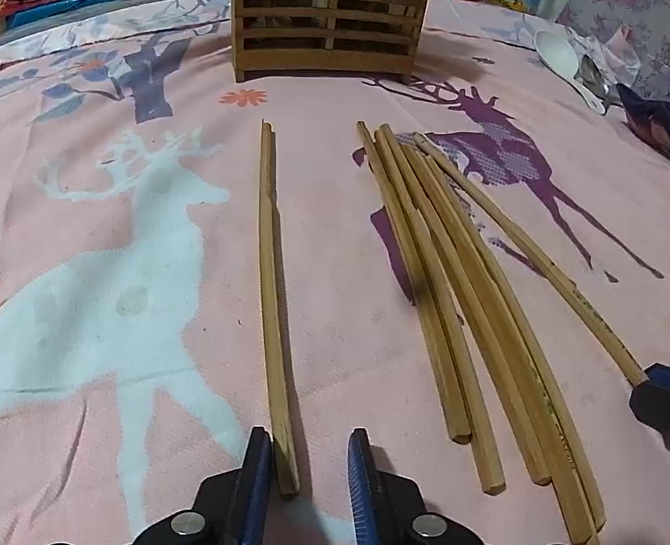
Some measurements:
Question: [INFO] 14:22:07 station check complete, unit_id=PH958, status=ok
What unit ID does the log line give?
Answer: The unit ID is PH958.

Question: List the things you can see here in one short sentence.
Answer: There are wooden chopsticks, a slatted wooden holder, spoons, a patterned tablecloth and black gripper jaws.

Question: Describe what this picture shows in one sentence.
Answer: Black gripper jaws reach over a pink tablecloth with deer on it, where one wooden chopstick lies apart from a group of others in front of a slatted wooden holder.

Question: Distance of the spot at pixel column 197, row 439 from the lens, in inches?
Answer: 4.6in.

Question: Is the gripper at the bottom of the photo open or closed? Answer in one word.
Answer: Open

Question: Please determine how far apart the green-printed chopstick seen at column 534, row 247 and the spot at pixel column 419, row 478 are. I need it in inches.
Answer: 5.3in.

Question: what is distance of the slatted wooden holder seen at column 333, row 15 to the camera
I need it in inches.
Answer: 11.0in.

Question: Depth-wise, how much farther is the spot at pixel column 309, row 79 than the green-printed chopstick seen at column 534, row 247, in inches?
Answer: 4.0in.

